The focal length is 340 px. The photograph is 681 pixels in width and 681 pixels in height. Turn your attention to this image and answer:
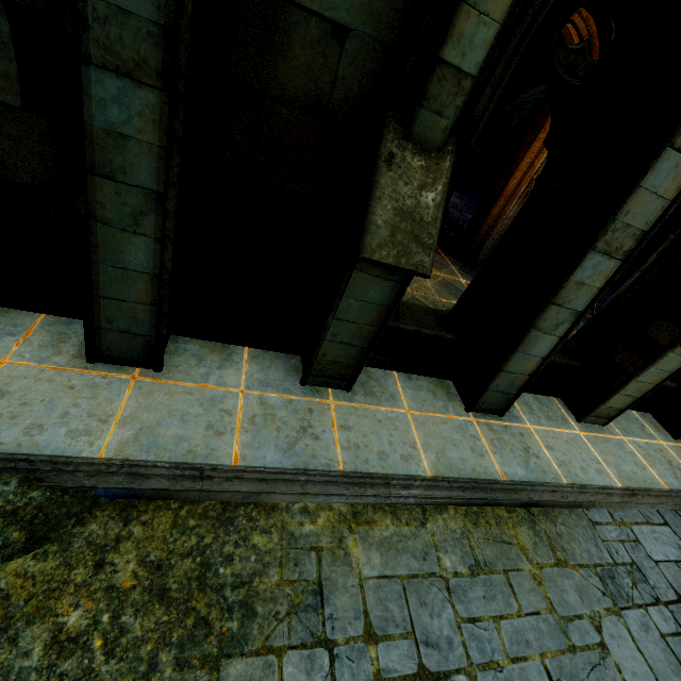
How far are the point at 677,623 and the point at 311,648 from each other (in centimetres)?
451

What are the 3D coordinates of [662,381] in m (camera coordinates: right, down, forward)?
(5.17, 0.66, 5.46)

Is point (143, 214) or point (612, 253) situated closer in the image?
point (143, 214)

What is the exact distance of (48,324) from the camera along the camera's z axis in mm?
3764

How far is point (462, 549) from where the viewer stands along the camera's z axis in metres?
3.79

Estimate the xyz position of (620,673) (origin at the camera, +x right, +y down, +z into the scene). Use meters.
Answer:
(2.80, 3.32, 3.40)

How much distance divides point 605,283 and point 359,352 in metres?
3.13

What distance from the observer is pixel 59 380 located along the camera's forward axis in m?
3.33

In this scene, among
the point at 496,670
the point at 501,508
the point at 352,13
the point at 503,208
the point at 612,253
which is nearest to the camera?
the point at 352,13

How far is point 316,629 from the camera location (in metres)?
2.83

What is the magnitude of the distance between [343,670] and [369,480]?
157cm

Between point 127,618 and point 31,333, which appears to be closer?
point 127,618

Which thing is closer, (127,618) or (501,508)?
(127,618)

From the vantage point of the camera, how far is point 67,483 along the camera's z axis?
2.92 meters

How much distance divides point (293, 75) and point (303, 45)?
0.22 meters

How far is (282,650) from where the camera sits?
2650 millimetres

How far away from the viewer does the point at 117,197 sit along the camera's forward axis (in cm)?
278

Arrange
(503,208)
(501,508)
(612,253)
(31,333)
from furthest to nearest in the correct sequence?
(503,208) → (501,508) → (612,253) → (31,333)

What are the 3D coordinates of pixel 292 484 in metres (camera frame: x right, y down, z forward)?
(-0.51, 1.51, 3.56)

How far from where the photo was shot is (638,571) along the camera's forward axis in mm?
4398

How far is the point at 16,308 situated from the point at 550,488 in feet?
22.9

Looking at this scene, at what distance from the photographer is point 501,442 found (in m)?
4.91

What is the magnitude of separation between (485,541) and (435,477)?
900mm
